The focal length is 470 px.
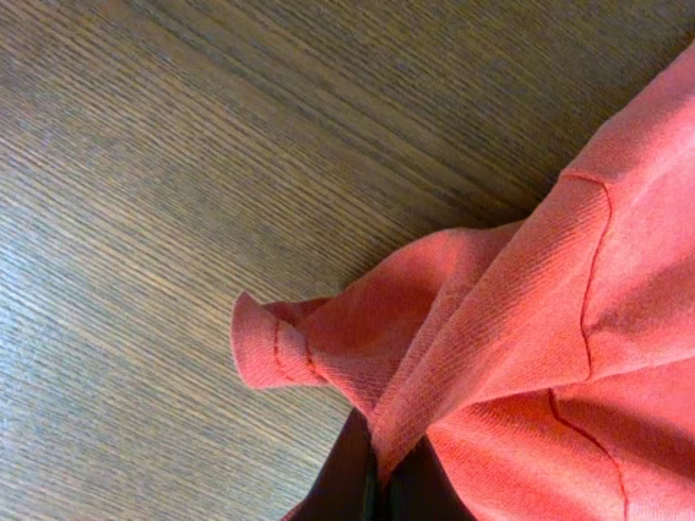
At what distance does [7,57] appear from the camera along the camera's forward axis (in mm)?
164

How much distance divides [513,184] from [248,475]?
151 mm

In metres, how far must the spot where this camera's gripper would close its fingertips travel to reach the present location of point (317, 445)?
0.097

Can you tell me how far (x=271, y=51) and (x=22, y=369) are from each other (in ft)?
0.467

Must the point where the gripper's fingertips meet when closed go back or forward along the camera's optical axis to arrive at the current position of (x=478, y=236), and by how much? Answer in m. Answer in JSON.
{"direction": "forward", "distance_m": 0.067}

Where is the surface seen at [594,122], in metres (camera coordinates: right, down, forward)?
(0.097, -0.054, 0.176)

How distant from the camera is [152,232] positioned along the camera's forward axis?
172mm

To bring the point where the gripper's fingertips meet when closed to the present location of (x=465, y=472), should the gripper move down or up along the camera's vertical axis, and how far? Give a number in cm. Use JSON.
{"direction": "down", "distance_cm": 4.2}

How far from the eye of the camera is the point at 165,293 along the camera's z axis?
0.174m

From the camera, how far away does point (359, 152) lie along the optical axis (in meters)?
0.173

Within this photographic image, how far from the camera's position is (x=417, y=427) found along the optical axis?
7.9 cm

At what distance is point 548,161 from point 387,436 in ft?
0.458

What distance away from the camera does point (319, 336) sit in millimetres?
162

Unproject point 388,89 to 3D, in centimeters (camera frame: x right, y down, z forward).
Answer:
(1.5, -6.3, 17.1)

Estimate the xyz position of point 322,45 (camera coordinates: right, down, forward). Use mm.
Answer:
(-9, -77, 169)

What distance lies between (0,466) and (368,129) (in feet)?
0.586

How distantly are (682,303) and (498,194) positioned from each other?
3.11 inches

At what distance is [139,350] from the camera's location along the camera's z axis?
0.576 ft

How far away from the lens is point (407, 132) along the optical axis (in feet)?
0.567

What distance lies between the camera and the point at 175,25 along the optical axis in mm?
165

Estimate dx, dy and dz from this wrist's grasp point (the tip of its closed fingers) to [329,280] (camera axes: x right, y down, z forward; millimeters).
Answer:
(-14, -27, 81)

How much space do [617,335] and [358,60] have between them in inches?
5.40
